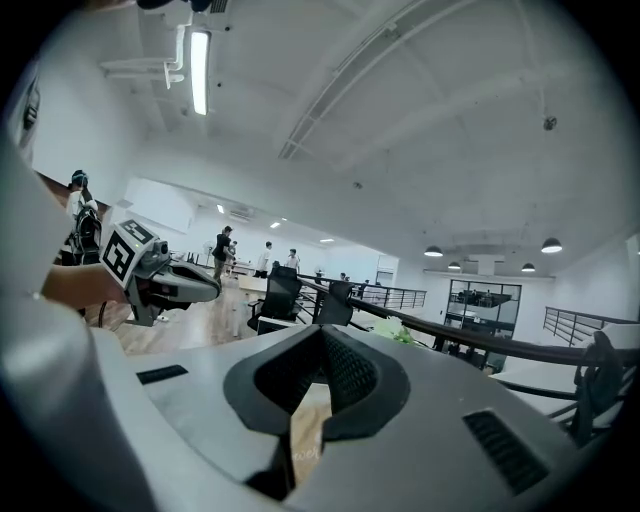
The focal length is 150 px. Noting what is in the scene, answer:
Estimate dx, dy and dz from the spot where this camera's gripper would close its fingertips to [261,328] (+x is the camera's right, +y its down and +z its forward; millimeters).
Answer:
(-225, 237, 419)

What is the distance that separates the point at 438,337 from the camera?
0.719 meters

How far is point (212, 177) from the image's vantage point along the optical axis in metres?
2.433

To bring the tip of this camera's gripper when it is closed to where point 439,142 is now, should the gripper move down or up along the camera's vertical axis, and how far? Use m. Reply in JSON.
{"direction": "up", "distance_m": 1.955}

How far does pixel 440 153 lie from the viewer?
2.063 metres

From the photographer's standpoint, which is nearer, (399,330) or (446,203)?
(399,330)

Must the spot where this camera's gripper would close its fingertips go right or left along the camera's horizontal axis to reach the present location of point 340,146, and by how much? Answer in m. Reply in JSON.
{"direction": "right", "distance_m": 0.381}

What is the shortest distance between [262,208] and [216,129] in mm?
1993

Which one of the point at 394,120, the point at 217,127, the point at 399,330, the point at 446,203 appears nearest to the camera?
the point at 399,330

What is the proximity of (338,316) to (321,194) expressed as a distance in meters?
3.196

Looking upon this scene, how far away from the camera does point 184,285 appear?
0.215 metres

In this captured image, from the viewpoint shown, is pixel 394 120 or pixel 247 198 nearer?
pixel 394 120

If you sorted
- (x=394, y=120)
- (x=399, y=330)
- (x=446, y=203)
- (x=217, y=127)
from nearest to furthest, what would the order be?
(x=399, y=330) < (x=394, y=120) < (x=217, y=127) < (x=446, y=203)

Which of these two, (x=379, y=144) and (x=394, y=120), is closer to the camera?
(x=394, y=120)

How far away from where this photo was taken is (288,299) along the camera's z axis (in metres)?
2.075

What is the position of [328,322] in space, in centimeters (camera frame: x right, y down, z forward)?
(5.7, 58.9, 121.7)

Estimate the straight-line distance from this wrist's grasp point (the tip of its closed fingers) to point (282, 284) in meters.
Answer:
2.182

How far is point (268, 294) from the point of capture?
213.7 cm

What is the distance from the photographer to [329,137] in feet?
8.120

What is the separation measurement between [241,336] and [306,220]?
9.083 ft

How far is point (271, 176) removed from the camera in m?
3.038

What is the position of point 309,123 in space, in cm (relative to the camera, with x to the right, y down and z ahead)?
(-21.0, -222.2, 212.2)

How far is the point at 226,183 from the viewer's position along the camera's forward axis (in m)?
2.590

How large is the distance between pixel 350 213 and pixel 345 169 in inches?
48.50

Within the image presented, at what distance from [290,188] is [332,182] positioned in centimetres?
112.6

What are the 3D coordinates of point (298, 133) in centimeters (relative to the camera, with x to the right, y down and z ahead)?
(-43.3, -222.9, 237.2)

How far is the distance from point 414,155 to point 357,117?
131.6 centimetres
